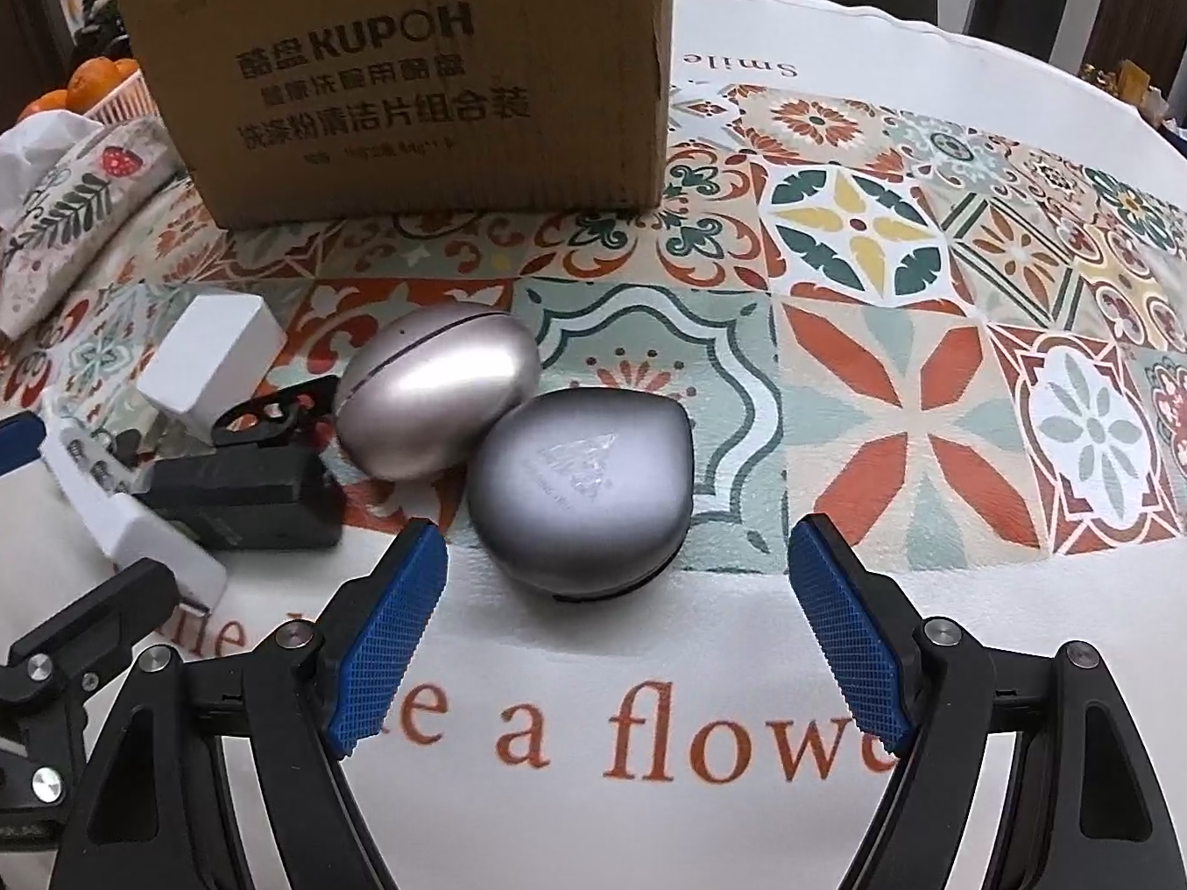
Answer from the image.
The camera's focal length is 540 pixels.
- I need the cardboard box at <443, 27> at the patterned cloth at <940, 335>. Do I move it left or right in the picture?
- Right
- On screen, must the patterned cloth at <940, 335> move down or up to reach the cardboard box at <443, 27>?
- Up
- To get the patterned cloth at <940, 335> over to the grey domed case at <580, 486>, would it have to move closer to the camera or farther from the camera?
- Closer
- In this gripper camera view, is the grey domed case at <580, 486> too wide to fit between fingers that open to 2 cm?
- Yes
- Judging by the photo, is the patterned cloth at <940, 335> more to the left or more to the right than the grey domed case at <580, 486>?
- Right
